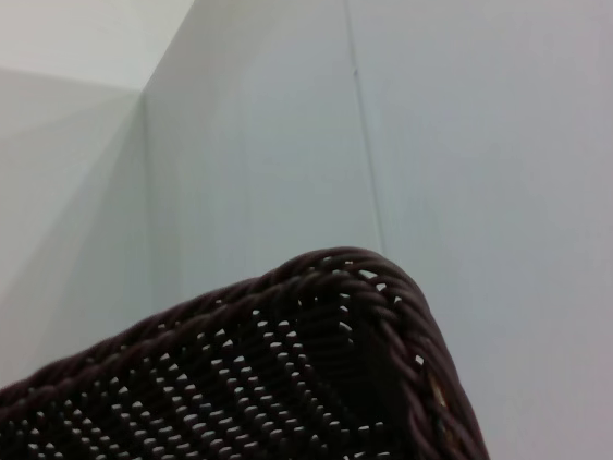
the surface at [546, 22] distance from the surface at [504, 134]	10.2 centimetres
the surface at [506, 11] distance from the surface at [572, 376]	33.7 centimetres
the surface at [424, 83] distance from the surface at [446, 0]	8.6 centimetres
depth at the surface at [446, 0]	69.9 centimetres
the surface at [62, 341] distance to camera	130.2 centimetres
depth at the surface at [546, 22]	58.6 centimetres
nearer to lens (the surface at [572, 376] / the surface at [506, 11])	the surface at [572, 376]
